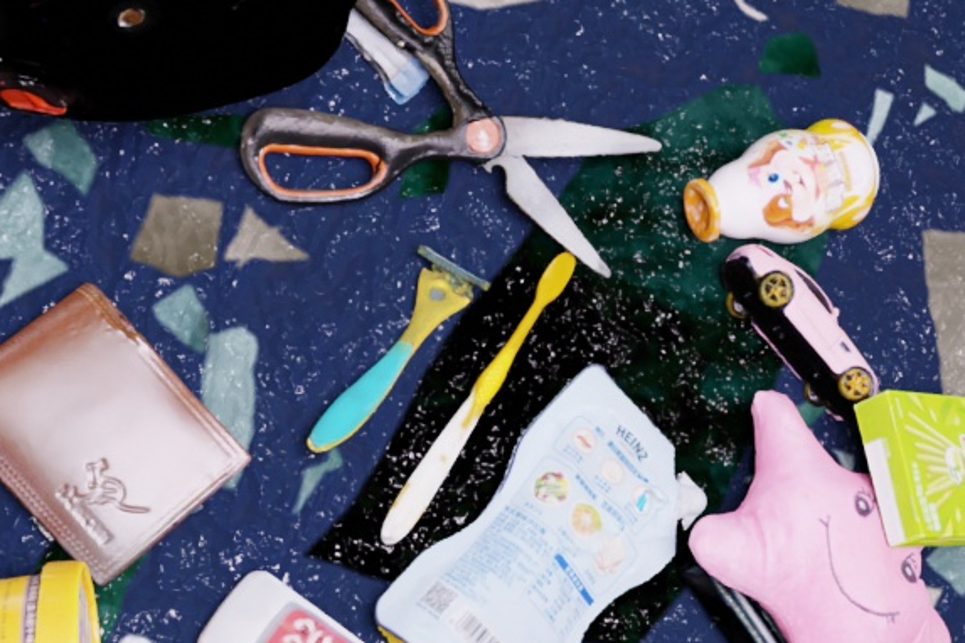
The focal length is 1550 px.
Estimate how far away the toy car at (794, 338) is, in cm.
88.3
